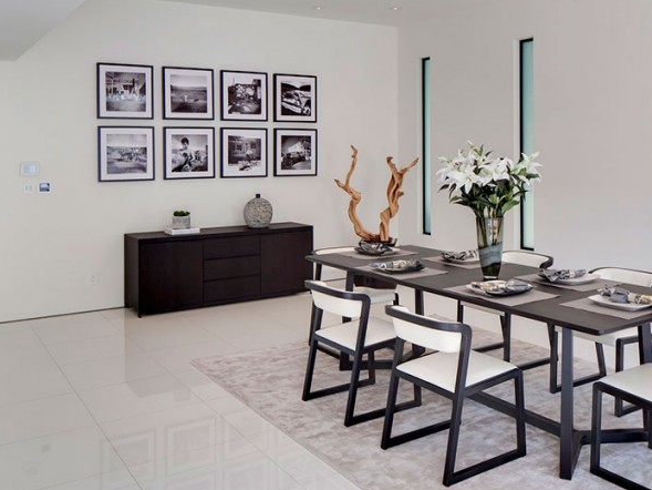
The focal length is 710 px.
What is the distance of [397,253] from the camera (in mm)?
5232

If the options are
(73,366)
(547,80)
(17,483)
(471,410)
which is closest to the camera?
(17,483)

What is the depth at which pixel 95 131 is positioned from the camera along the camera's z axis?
7.13 m

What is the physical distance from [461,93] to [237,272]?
3164 millimetres

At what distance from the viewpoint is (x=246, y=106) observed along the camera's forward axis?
25.8ft

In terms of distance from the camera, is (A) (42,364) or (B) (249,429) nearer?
(B) (249,429)

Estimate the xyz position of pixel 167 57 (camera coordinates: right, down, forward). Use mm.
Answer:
(-1623, -1931, 7401)

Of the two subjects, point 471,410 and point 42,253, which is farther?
point 42,253

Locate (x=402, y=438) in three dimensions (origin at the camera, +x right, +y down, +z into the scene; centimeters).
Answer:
(41, 104, 380)

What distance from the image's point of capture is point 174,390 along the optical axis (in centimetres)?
476

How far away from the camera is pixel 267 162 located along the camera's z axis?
8.11 m

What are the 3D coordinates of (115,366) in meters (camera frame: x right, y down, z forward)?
(-1.56, 0.90, 5.37)

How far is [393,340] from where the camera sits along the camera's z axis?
426 centimetres

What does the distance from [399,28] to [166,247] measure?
4.13 m

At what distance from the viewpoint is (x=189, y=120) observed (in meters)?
7.57

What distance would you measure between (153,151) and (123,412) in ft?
12.0

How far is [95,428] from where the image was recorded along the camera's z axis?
163 inches

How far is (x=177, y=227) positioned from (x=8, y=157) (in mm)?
1665

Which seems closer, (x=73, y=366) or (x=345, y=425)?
(x=345, y=425)

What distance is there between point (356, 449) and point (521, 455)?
2.80 feet

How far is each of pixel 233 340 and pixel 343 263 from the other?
156 cm

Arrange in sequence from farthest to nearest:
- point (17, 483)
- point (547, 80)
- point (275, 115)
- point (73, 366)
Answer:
point (275, 115) → point (547, 80) → point (73, 366) → point (17, 483)

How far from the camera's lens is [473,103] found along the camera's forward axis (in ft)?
25.3
